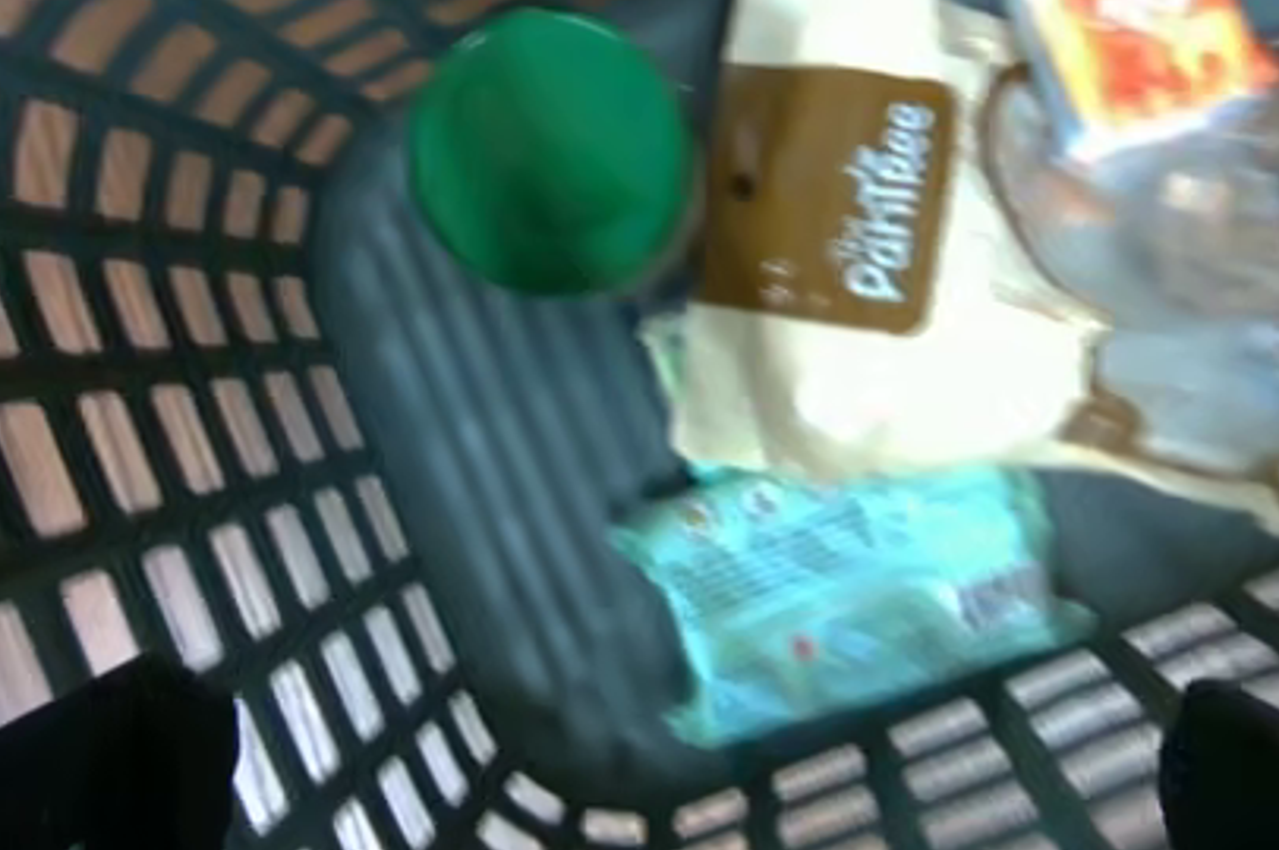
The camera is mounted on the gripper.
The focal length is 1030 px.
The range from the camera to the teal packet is 29.3 cm.
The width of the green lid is 6.5 cm.
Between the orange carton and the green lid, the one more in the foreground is the green lid.
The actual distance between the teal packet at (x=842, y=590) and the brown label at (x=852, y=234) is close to 10.1 cm.
